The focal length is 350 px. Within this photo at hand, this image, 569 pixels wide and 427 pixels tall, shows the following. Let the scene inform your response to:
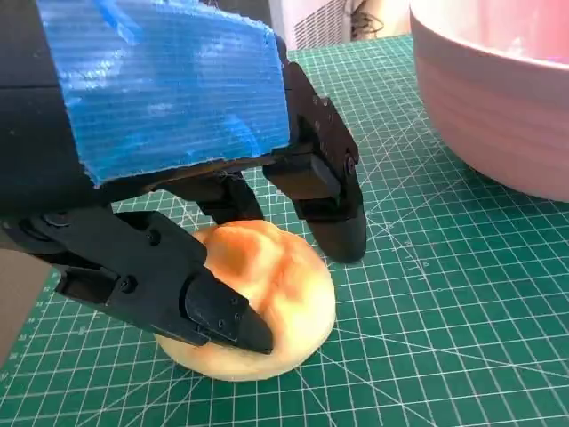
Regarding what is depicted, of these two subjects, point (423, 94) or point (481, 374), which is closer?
point (481, 374)

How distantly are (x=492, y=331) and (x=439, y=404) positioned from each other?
0.042 m

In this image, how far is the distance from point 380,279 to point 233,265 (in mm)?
87

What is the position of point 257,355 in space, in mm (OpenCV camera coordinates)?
(-9, 49, 122)

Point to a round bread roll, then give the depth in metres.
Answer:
(268, 294), 0.123 metres

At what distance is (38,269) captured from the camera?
20.9cm

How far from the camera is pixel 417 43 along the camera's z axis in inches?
6.97

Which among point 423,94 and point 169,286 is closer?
point 169,286

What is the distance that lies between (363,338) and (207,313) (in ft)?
0.296

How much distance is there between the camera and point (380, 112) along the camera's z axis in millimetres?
292

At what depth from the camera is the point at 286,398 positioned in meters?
0.143

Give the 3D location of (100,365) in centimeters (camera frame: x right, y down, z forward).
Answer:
(-8.6, 7.0, 16.2)

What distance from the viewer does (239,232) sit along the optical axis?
130 millimetres

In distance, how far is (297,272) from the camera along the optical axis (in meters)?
0.128

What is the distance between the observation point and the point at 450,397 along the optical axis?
5.35 inches

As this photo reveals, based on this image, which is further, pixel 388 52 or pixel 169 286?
pixel 388 52

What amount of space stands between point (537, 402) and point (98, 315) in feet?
0.660

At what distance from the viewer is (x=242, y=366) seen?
12.7 cm
